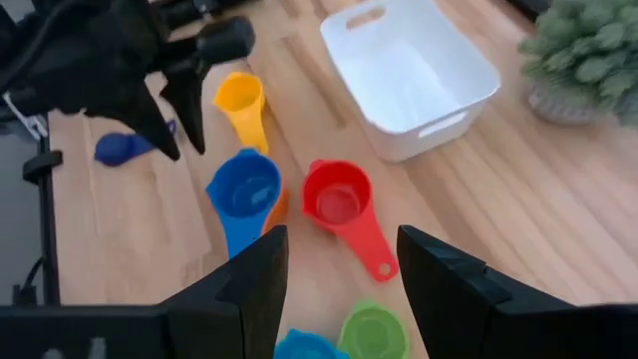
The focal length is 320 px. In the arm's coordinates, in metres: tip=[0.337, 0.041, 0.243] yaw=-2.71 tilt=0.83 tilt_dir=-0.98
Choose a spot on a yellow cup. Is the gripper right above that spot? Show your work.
Yellow cup: pixel (240, 100)
Where the gripper would land: (368, 303)
Offset right in the image: about -0.159 m
Offset up in the image: about 0.272 m
Image right, in the arm's axes = (cos(yaw), sin(yaw)) = (cos(-2.71), sin(-2.71)) = (-0.908, -0.418)
Image up, in the arm's axes = (-sin(yaw), cos(yaw)) = (0.418, -0.908)
Move = offset right * image right + offset up * image up = -0.159 * (-0.908, -0.418) + 0.272 * (0.418, -0.908) = (0.258, -0.181) m
Target = tip + move = (0.337, 0.041) + (0.258, -0.181) = (0.595, -0.140) m
Length of the move = sqrt(0.258^2 + (-0.181)^2) = 0.315 m
Lined up (within 0.02 m)? 0.315 >= 0.02, so no
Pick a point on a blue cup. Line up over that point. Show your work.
Blue cup: pixel (246, 192)
Where the gripper would land: (368, 303)
Offset right in the image: about -0.136 m
Offset up in the image: about 0.128 m
Image right, in the arm's axes = (cos(yaw), sin(yaw)) = (cos(-2.71), sin(-2.71)) = (-0.908, -0.418)
Image up, in the arm's axes = (-sin(yaw), cos(yaw)) = (0.418, -0.908)
Move = offset right * image right + offset up * image up = -0.136 * (-0.908, -0.418) + 0.128 * (0.418, -0.908) = (0.177, -0.059) m
Target = tip + move = (0.337, 0.041) + (0.177, -0.059) = (0.514, -0.018) m
Length of the move = sqrt(0.177^2 + (-0.059)^2) = 0.187 m
Lined up already (within 0.02 m)? 0.187 >= 0.02, so no
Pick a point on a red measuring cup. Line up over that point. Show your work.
Red measuring cup: pixel (337, 188)
Where the gripper would land: (368, 303)
Offset right in the image: about -0.029 m
Offset up in the image: about 0.132 m
Image right, in the arm's axes = (cos(yaw), sin(yaw)) = (cos(-2.71), sin(-2.71)) = (-0.908, -0.418)
Image up, in the arm's axes = (-sin(yaw), cos(yaw)) = (0.418, -0.908)
Move = offset right * image right + offset up * image up = -0.029 * (-0.908, -0.418) + 0.132 * (0.418, -0.908) = (0.082, -0.108) m
Target = tip + move = (0.337, 0.041) + (0.082, -0.108) = (0.419, -0.067) m
Length of the move = sqrt(0.082^2 + (-0.108)^2) = 0.136 m
Lined up already (within 0.02 m)? 0.136 >= 0.02, so no
